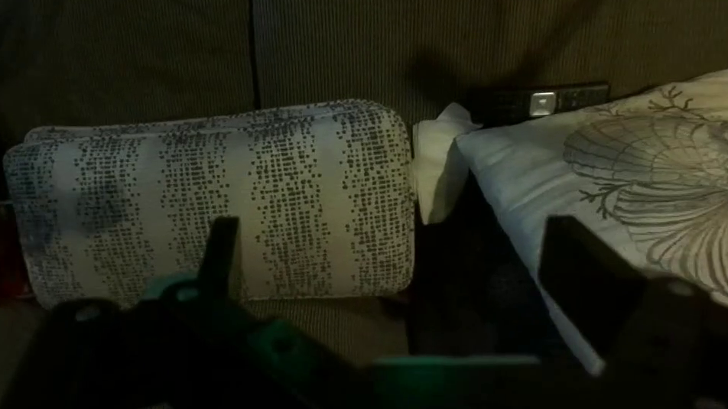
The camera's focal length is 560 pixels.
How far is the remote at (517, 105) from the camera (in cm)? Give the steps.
Actual span ~ 19.8 cm
Edges: (467, 108), (607, 100)
Apparent span = sqrt((607 - 467)**2 + (108 - 100)**2) = 140 px
Distance = focal length * actual span / apparent span = 560 * 19.8 / 140 = 79.2 cm
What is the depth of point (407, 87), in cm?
84.0
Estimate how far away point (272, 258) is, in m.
0.764
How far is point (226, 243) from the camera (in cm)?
14.0
